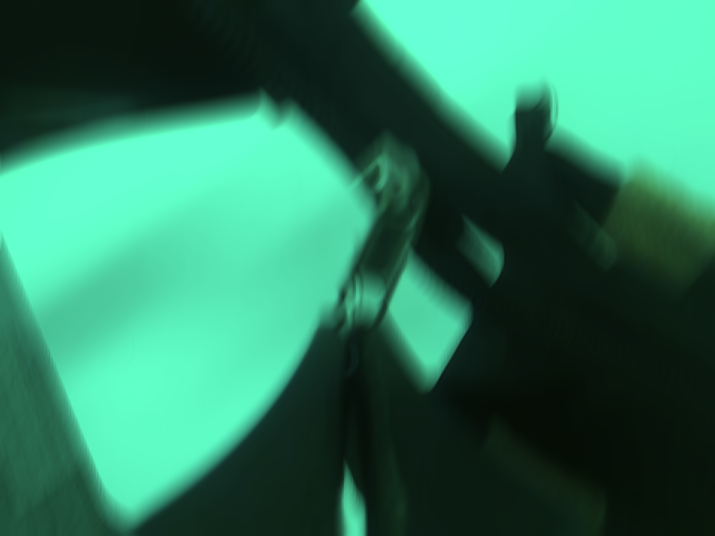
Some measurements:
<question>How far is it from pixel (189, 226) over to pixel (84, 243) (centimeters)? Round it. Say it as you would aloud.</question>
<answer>nine centimetres</answer>
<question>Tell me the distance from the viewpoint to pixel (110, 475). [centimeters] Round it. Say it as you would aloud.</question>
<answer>thirty-three centimetres</answer>
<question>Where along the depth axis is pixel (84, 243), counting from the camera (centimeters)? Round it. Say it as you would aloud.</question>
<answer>forty-one centimetres</answer>
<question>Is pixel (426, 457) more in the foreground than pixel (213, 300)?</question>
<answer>yes</answer>
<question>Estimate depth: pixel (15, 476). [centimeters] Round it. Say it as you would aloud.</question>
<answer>one hundred eleven centimetres</answer>
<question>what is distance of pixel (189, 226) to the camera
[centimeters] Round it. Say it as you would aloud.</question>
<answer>thirty-nine centimetres</answer>
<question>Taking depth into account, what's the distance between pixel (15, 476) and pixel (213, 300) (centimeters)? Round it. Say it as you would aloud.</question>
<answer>one hundred six centimetres</answer>
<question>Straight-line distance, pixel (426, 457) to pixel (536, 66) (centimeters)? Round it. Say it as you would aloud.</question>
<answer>thirty-four centimetres</answer>
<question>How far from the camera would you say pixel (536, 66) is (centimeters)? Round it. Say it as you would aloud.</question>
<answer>thirty-six centimetres</answer>
